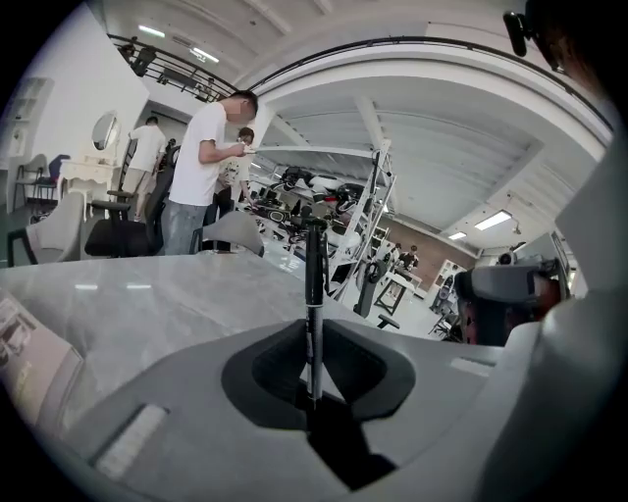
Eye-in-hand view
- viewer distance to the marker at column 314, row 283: 0.10 meters
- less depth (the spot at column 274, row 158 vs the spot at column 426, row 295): the spot at column 274, row 158
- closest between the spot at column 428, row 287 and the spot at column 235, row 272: the spot at column 235, row 272
